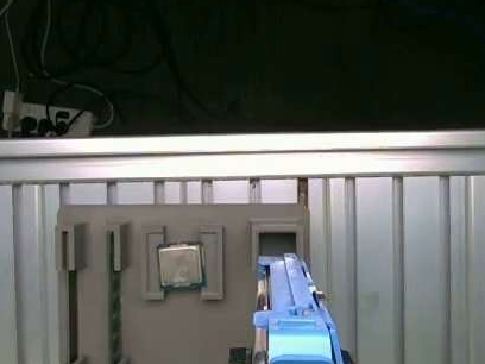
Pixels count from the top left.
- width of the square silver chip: 35 mm.
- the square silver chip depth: 371 mm.
